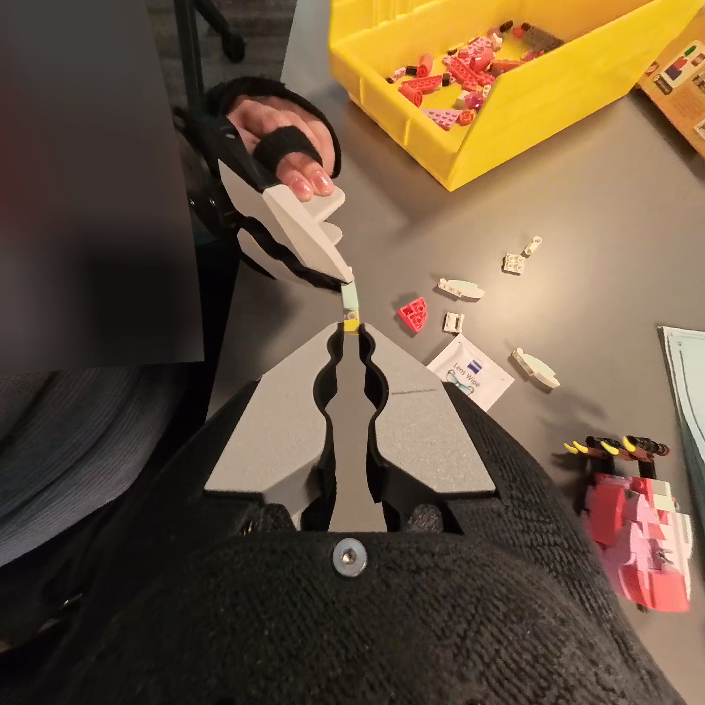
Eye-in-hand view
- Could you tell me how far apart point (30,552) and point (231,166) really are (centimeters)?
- About 36.0 centimeters.
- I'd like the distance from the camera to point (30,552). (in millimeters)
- About 256 millimeters.
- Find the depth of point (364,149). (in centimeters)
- About 32.4 centimeters.
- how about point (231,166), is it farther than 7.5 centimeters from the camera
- Yes.
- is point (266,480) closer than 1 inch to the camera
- No.
